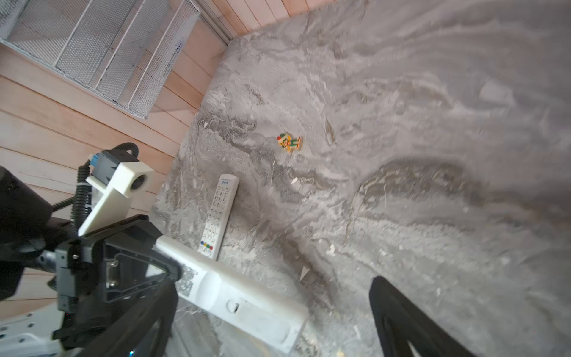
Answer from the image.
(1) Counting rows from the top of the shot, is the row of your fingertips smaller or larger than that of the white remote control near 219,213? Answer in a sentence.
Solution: The row number is larger for the fingertips.
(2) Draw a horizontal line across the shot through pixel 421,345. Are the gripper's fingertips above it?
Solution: Yes.
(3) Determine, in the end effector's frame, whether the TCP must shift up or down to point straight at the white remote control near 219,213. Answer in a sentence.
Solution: In the gripper's frame, the vertical direction toward the white remote control near 219,213 is down.
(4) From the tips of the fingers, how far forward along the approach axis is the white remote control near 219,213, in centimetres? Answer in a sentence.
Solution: To be level with the white remote control near 219,213, the gripper must still advance 25.7 cm.
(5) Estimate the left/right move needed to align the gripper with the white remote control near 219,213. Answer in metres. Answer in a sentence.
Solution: The left/right displacement of the white remote control near 219,213 relative to the tool tip is 0.100 m to the left.
